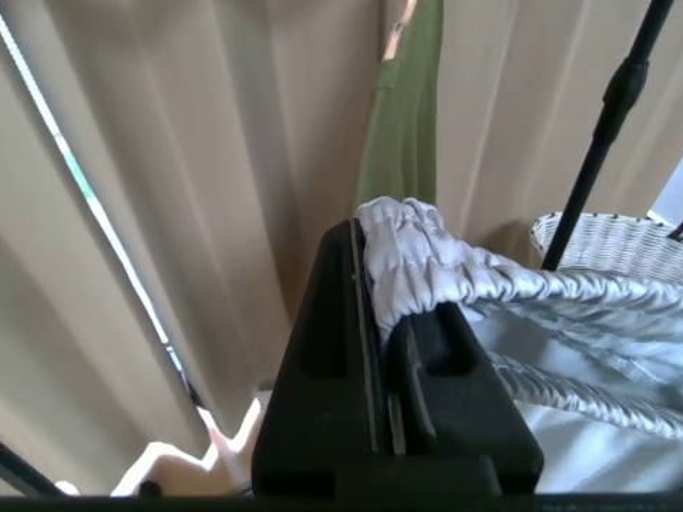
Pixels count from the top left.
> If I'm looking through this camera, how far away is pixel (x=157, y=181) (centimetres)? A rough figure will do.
It's roughly 56 cm from the lens.
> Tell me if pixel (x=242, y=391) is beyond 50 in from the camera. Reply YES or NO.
NO
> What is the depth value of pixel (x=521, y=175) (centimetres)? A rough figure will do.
94 cm.
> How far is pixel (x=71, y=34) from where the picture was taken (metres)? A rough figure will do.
I'd say 0.41 m.
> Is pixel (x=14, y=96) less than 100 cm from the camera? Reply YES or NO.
YES
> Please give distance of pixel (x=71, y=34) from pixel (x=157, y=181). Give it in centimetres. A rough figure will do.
They're about 18 cm apart.
